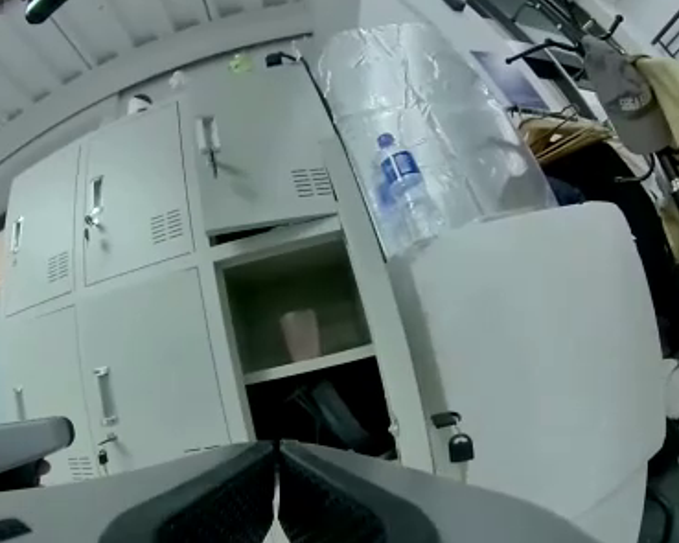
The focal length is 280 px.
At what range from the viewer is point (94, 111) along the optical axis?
3.455 feet

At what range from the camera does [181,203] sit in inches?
19.18

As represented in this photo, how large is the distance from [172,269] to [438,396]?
475 mm

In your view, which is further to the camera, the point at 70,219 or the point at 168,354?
the point at 70,219

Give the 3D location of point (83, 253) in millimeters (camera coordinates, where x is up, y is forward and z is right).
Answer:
(56, 433, -527)

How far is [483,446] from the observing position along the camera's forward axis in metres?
0.32

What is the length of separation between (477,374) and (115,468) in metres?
0.62

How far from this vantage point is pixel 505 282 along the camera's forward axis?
14.60 inches

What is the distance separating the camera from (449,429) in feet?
0.72

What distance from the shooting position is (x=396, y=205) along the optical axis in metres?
0.49

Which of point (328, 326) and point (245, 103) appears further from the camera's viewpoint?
point (328, 326)

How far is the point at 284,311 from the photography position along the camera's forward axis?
827mm

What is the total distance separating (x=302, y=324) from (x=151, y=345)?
0.941 feet

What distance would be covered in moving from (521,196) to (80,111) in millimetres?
1950

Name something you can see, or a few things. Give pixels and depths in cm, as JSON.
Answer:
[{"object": "cup", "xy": [299, 332], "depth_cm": 52.8}]

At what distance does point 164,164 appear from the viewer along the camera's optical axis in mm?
509

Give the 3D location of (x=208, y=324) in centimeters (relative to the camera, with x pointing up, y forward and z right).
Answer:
(-8.9, 42.7, -21.9)

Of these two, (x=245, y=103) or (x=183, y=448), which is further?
(x=245, y=103)
